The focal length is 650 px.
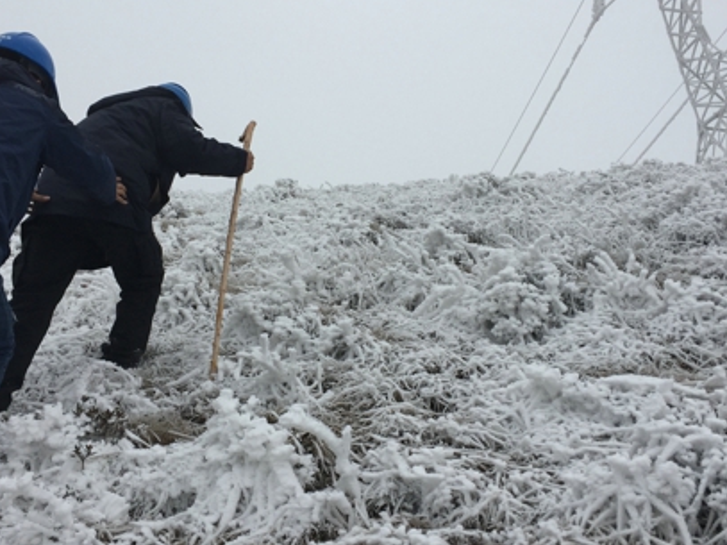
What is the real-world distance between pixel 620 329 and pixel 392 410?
1.56 meters

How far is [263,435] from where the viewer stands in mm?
2763

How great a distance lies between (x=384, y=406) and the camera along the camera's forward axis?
351cm

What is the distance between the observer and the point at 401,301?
489 cm

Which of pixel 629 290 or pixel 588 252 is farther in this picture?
pixel 588 252

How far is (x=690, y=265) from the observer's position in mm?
4777

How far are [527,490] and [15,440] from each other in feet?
7.58

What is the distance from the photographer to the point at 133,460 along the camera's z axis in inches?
121

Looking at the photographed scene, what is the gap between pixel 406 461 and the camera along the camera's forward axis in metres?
2.88

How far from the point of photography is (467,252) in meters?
5.43

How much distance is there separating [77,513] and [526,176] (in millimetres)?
6365

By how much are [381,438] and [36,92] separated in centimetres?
231

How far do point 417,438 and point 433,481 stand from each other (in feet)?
1.41

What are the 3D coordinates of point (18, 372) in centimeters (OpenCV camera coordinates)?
(-193, 56, 361)

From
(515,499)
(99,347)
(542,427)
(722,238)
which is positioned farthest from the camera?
(722,238)

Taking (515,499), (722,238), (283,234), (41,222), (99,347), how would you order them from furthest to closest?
(283,234)
(722,238)
(99,347)
(41,222)
(515,499)

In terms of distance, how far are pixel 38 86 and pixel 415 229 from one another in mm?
3768

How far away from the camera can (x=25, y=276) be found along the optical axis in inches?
143

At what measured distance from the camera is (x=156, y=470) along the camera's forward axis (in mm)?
2970

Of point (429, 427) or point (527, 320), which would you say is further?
point (527, 320)

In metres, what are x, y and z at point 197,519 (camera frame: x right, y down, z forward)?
(-0.68, 1.01, 2.69)

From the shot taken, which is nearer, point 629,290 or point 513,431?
point 513,431

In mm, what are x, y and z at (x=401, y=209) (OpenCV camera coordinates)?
(388, -655, 6729)
